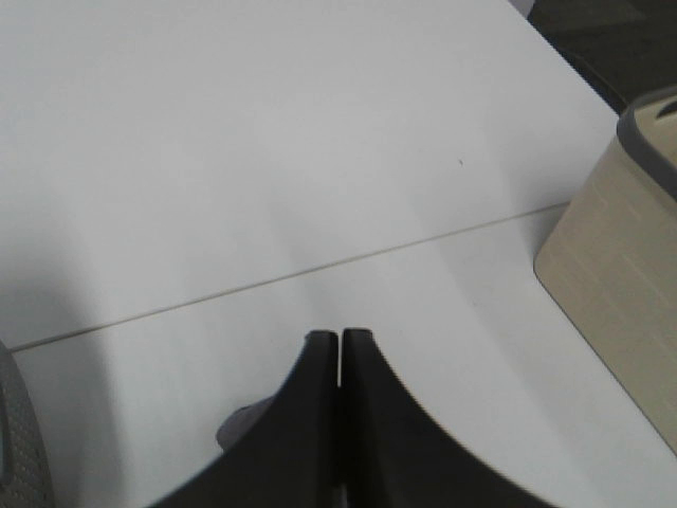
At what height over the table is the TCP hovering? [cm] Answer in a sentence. To bring its tips level with the table, the hand must descend 34.2 centimeters.
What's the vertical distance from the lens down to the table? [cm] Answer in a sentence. The camera is 45.7 centimeters above the table.
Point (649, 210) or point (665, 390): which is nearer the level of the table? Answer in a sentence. Of point (649, 210) and point (665, 390), point (665, 390) is lower.
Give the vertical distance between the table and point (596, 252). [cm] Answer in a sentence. Measured up from the table, point (596, 252) is at 9.5 centimeters.
